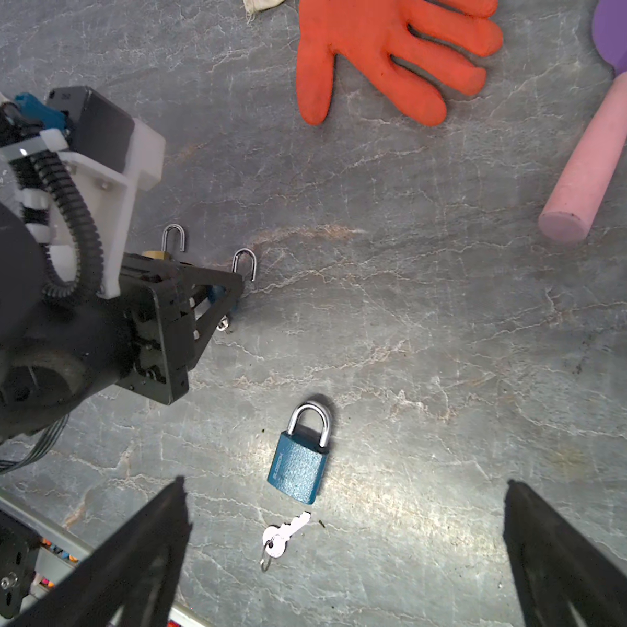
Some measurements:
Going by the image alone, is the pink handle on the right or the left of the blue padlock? right
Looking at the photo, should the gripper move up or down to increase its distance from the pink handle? down
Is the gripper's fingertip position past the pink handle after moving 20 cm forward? yes
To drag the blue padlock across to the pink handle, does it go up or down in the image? up
